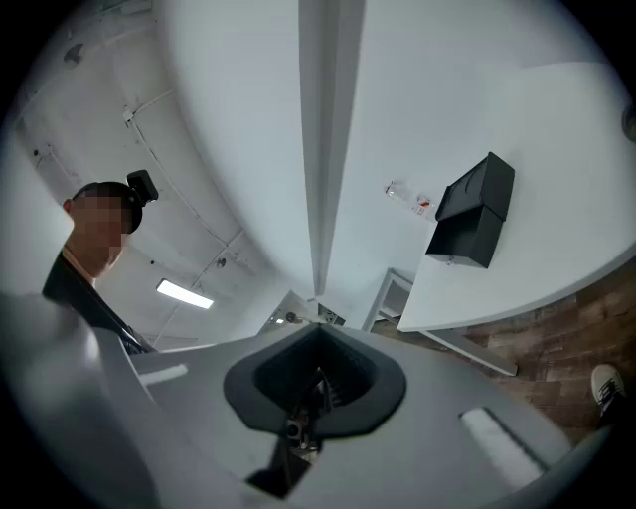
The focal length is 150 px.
Comparing how far the spot at 362,249 and the spot at 426,179 are from the camera, the farther is the spot at 362,249.
In terms of distance to the camera, between the spot at 284,226 and the spot at 447,213 the larger belongs to the spot at 284,226.
The direct distance between the spot at 447,213 and the spot at 362,249 works out to 0.91 metres.
Between the spot at 196,159 and the spot at 435,138, the object deeper in the scene is the spot at 196,159.
The spot at 254,226 lies at roughly 2.17 metres from the camera.
From the spot at 196,159 to the spot at 284,226 it is 1.60 metres.
Measured in 3D, the distance from the spot at 254,226 to the spot at 435,138 is 2.27 metres.
